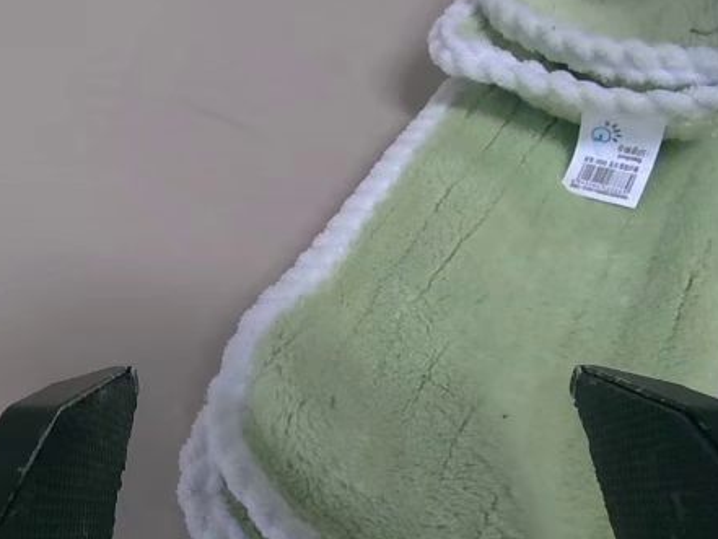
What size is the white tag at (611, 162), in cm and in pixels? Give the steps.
Real size ≈ 2.4 cm
Opposite edges: (600, 199), (626, 115)
Size in pixels = √((626 − 600)² + (199 − 115)²) = 88 px
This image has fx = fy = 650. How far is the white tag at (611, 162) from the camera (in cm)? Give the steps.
Distance = focal length × real size ÷ size in pixels = 650 × 2.4 ÷ 88 = 17.7 cm
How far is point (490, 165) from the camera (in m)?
0.194
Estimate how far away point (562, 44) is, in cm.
18.2
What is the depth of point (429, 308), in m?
0.164
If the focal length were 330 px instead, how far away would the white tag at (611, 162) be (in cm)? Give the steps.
Distance = focal length × real size ÷ size in pixels = 330 × 2.4 ÷ 88 = 9.0 cm
